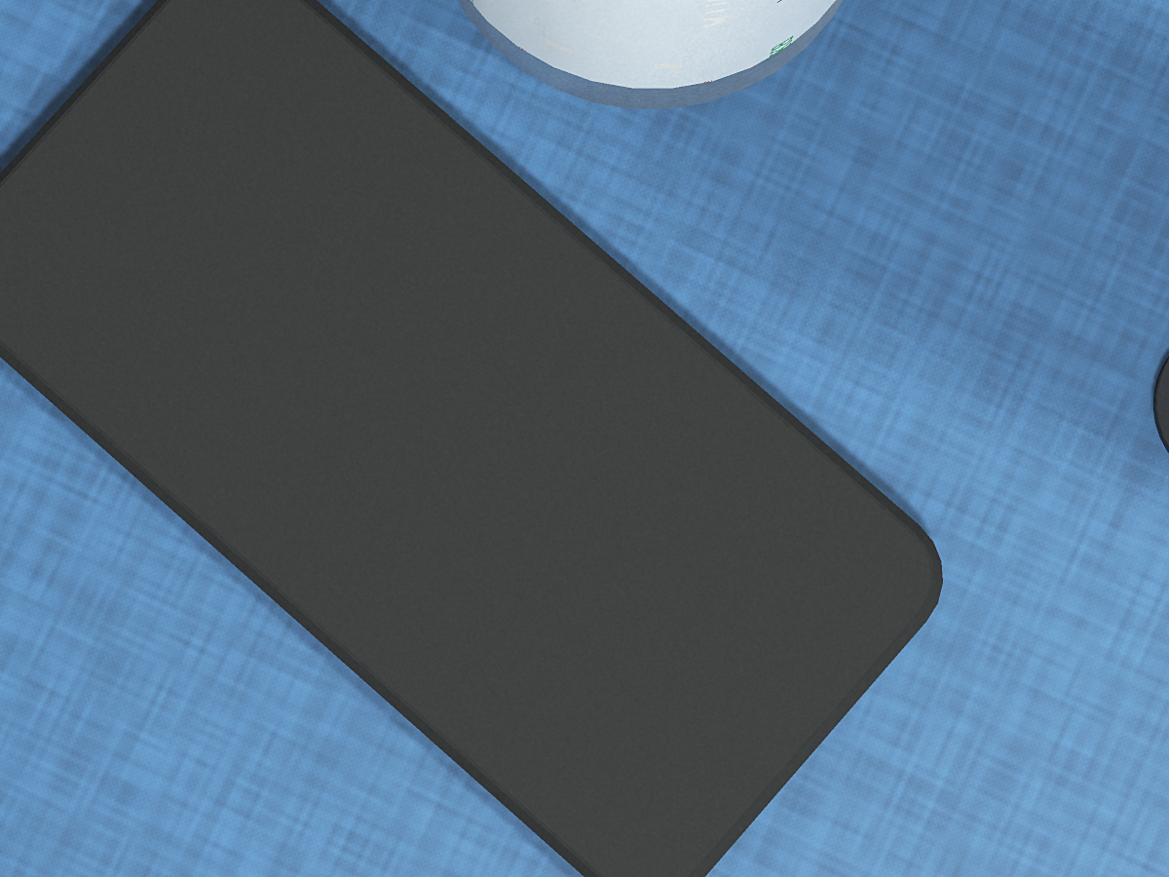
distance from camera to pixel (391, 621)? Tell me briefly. The camera is 0.392 m from pixel (391, 621).
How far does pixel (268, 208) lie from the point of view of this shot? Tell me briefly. I'd say 0.397 m.
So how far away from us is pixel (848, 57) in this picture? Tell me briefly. Close to 0.408 m.
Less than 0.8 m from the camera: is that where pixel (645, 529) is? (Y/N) Y.
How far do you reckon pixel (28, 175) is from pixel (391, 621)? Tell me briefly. Just about 0.086 m.
